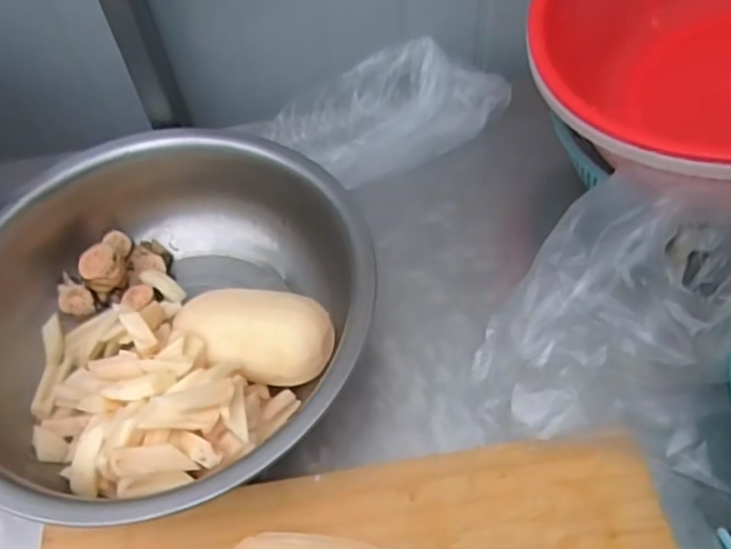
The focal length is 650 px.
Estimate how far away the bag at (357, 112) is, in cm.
74.3
